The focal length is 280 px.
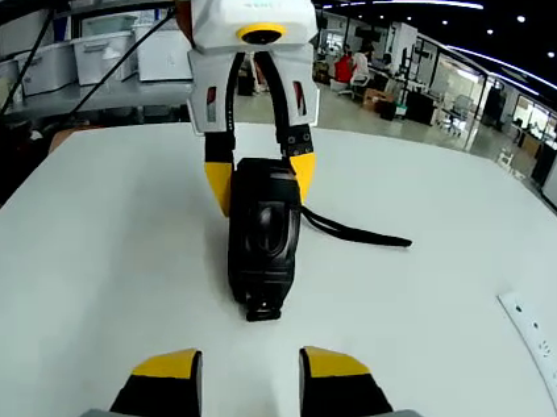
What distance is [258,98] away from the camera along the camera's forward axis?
387.1 cm

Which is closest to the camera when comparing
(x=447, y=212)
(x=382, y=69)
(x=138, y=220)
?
(x=138, y=220)

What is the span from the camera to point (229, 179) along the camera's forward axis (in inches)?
7.85

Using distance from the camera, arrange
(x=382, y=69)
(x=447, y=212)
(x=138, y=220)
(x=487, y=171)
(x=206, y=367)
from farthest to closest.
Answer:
(x=382, y=69)
(x=487, y=171)
(x=447, y=212)
(x=138, y=220)
(x=206, y=367)

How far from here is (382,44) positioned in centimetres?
504.1

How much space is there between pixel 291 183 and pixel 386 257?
139mm

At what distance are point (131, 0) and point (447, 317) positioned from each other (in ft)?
7.757

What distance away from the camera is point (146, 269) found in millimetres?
196

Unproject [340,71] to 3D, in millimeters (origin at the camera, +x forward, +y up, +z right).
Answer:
(4619, 2527, 1182)

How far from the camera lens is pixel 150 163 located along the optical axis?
335 mm

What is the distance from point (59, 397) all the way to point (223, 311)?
12.8cm

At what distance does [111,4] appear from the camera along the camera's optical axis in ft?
4.488

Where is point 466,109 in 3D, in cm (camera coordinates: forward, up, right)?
(454.9, 206.3, 395.1)

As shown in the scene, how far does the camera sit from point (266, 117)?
3.096m

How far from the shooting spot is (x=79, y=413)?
0.093m

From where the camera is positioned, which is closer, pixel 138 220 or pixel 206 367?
pixel 206 367

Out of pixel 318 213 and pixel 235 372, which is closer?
pixel 235 372

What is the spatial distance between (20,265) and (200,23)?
24.3 centimetres

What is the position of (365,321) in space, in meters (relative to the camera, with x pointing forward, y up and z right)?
(0.187, -0.083, 0.066)

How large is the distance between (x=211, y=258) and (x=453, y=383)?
0.218 meters

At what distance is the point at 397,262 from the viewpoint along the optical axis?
0.809 feet

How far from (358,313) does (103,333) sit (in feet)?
0.598
